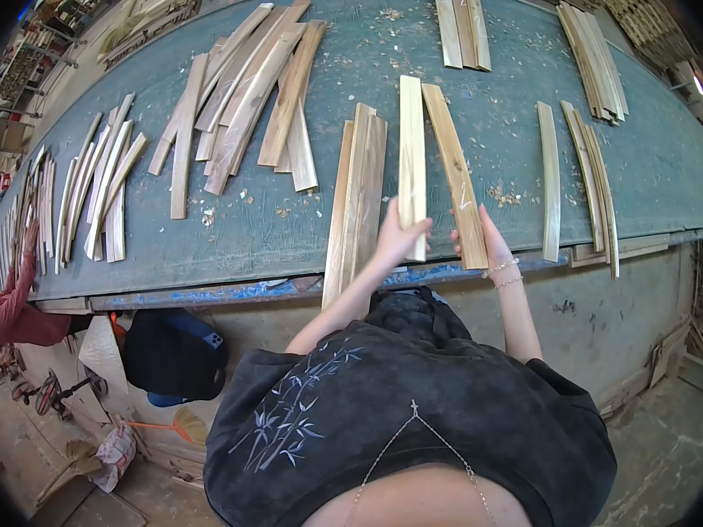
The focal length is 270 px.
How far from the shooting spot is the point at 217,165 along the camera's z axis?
500 mm

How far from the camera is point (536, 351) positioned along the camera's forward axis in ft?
1.04

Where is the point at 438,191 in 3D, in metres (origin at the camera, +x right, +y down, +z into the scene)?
(0.178, -0.147, 0.520)

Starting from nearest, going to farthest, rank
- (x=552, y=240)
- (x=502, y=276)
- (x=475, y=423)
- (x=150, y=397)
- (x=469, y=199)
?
(x=475, y=423), (x=502, y=276), (x=469, y=199), (x=552, y=240), (x=150, y=397)

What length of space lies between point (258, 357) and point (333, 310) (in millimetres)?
125

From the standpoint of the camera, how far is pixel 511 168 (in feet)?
1.67

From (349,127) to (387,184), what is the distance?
0.14 m

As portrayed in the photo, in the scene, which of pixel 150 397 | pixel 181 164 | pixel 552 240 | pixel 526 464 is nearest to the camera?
pixel 526 464

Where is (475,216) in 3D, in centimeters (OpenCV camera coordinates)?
(20.3, -7.8, 40.7)

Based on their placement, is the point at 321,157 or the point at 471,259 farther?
the point at 321,157

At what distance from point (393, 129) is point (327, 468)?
0.57 m

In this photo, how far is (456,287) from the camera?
130.9cm

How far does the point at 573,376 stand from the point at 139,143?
2480 millimetres

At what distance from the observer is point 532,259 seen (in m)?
0.54

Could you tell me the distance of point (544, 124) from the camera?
0.47 metres

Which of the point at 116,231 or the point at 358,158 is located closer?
the point at 358,158

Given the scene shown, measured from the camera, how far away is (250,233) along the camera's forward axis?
535mm

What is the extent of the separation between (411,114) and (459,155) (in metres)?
0.12

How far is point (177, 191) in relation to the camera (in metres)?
0.52

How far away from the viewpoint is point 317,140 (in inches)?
20.39

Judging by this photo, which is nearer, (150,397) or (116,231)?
(116,231)

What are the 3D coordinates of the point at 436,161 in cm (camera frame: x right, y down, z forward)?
(17.7, -21.4, 51.5)

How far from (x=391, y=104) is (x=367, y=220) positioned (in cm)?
27.5
